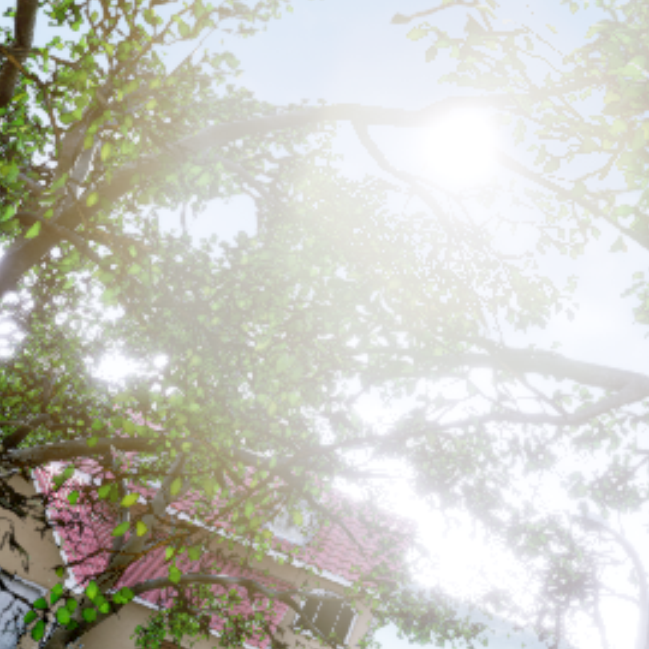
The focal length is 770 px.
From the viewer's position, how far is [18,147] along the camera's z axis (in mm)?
4836

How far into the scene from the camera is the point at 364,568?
3276 centimetres

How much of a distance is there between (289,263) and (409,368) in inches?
54.2

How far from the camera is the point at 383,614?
19.9m

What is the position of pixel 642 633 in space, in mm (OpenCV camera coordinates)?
(5620, 5222, 13624)

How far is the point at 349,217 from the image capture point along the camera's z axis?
999cm

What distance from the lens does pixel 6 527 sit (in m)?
28.6

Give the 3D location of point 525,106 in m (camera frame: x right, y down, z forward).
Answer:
(1.10, -1.20, 3.94)

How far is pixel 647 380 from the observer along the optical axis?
6448 mm

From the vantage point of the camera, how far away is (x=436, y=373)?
6.34 m

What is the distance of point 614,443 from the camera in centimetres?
826

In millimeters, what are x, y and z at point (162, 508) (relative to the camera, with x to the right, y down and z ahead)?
(-3697, 4262, 21424)

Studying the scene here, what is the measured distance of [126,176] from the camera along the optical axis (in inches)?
379
